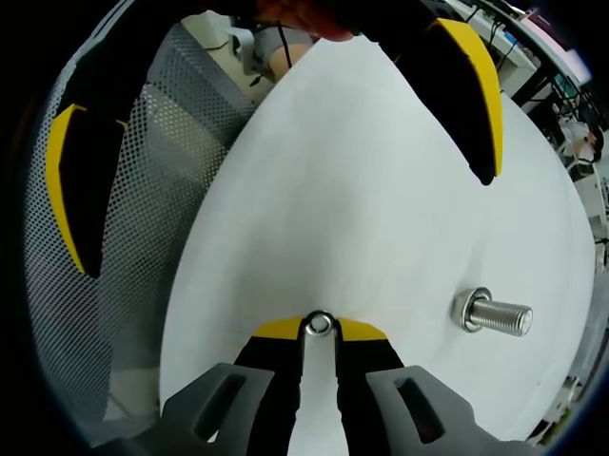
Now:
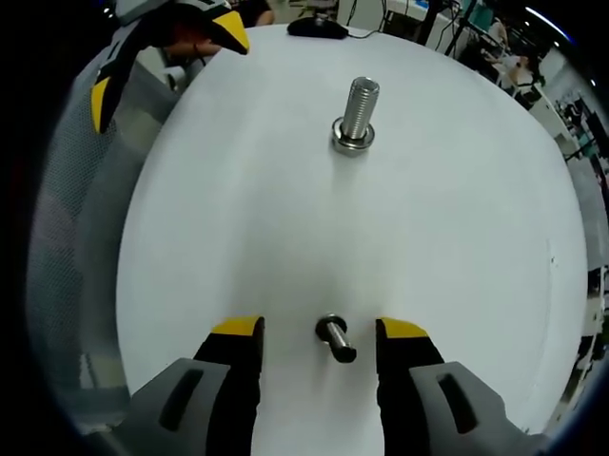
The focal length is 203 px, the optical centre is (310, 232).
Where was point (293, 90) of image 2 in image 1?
[436, 194]
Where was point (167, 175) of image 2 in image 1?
[238, 279]
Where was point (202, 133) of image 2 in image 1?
[299, 226]
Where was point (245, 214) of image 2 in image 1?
hidden
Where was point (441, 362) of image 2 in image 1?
on the gripper
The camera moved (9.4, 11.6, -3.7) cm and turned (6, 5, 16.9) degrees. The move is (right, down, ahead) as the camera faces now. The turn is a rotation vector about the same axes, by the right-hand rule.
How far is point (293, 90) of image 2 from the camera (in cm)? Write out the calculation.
Match in image 1: (436, 194)
Lens distortion: too large to triangulate
Depth by eye ≈ 18.3 cm
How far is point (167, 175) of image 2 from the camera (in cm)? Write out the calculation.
Match in image 1: (238, 279)
Lens distortion: too large to triangulate
Depth by eye ≈ 15.7 cm
